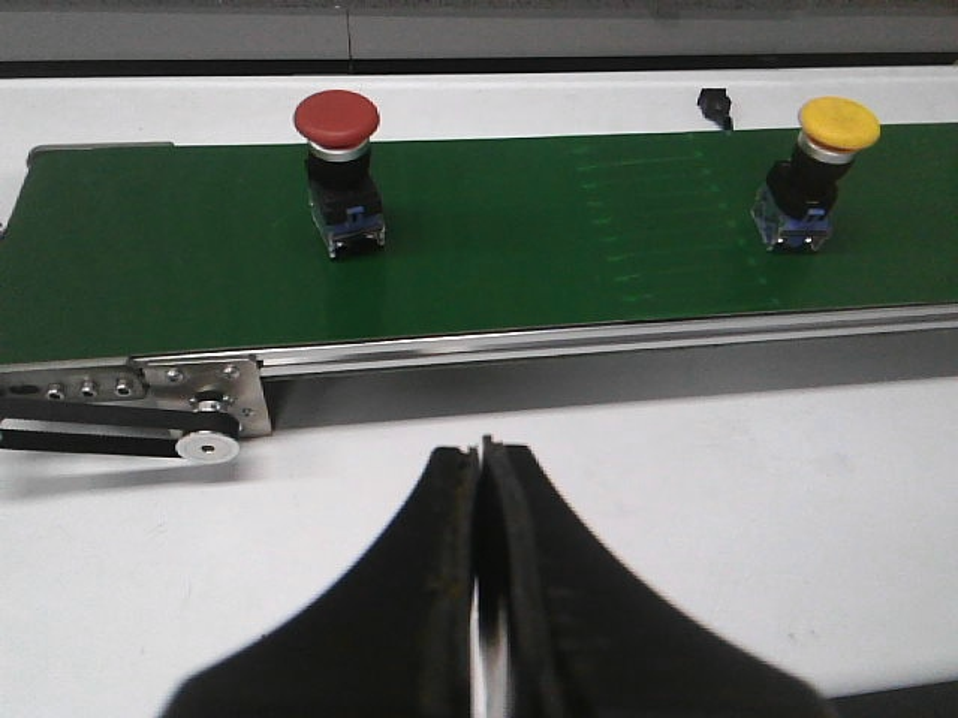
Any idea how far the yellow button at pixel [836, 123] is from the red-capped button at pixel [334, 118]? Roughly is fine.
roughly 23 cm

Please report the distance between the lens and the red-capped button at pixel [334, 118]. Roughly is fine.
roughly 32 cm

Before I do anything, I need to know how wide the red-capped button at pixel [334, 118] is. Roughly is fine.
roughly 4 cm

